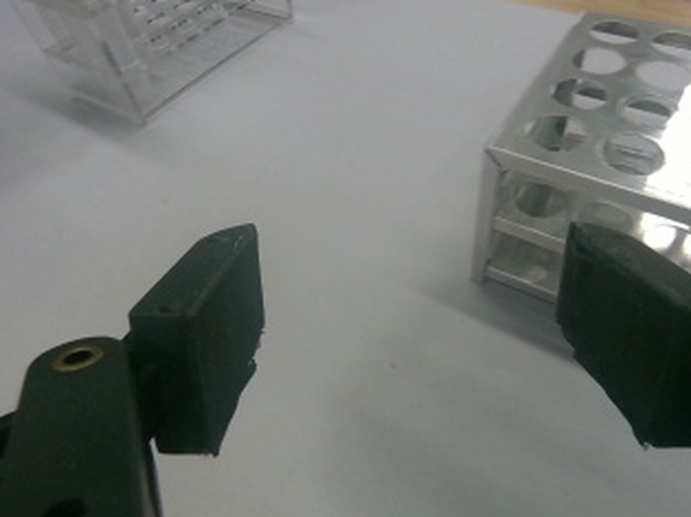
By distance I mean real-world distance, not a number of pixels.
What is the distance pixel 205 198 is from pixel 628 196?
20.2 centimetres

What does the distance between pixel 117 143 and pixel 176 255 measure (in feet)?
0.365

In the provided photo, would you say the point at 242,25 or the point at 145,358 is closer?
the point at 145,358

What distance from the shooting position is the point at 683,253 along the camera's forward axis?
0.452 feet

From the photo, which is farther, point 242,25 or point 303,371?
point 242,25

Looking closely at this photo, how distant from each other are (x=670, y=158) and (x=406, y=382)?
0.115 m

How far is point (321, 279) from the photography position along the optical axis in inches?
8.50

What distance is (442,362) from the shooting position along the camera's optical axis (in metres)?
0.183

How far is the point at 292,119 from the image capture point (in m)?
0.295

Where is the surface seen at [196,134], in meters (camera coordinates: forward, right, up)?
(0.297, -0.090, 0.076)

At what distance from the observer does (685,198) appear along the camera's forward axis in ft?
0.411

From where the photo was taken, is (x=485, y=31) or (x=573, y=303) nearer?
(x=573, y=303)

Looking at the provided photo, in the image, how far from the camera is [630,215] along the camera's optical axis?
0.142 metres

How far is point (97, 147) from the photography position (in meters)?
0.302

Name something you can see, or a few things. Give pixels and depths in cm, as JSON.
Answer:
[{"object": "metal rack", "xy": [681, 141], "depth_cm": 13.8}]

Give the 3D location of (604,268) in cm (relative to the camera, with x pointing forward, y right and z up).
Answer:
(8.4, 4.7, -0.2)

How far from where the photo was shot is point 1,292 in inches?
9.24

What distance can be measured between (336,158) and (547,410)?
0.551 feet
